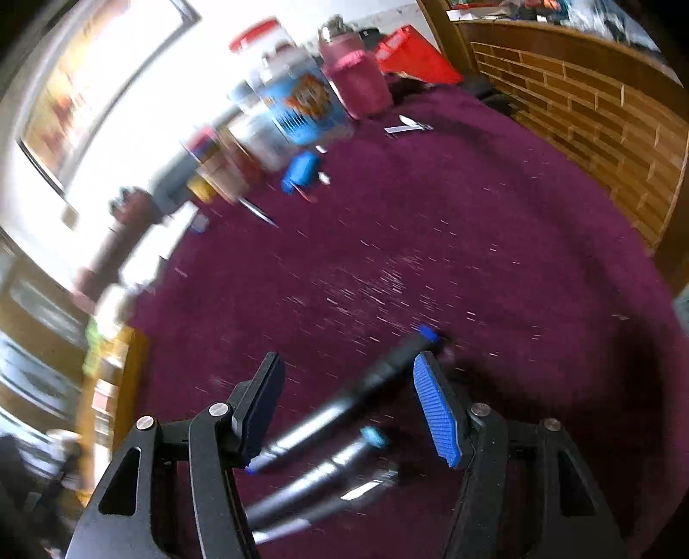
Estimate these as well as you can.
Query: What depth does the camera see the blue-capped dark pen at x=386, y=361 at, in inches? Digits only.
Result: 5.5
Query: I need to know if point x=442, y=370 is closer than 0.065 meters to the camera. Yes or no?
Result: No.
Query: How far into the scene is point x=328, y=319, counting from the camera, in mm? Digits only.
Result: 187
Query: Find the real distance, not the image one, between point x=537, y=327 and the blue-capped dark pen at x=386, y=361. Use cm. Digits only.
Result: 8.8
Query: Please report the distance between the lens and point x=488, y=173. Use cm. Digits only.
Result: 18.5
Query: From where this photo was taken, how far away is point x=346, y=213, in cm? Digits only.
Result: 24.3
